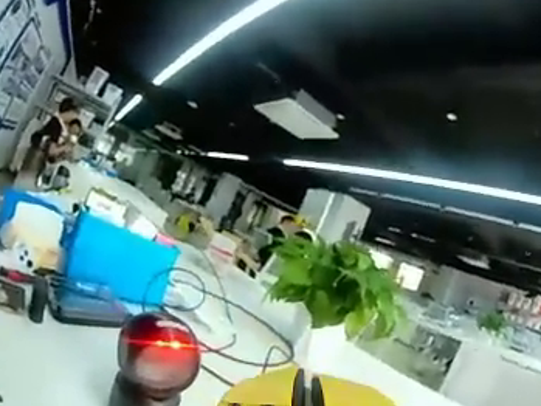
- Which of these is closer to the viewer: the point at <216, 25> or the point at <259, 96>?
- The point at <216, 25> is nearer.
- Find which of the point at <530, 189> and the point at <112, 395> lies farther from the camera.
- It would be the point at <530, 189>.
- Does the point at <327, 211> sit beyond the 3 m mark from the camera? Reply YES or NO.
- YES
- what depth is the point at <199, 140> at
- Around 5.88 m.
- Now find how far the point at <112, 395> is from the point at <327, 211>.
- approx 5.25 m
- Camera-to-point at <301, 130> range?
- About 4.51 m.
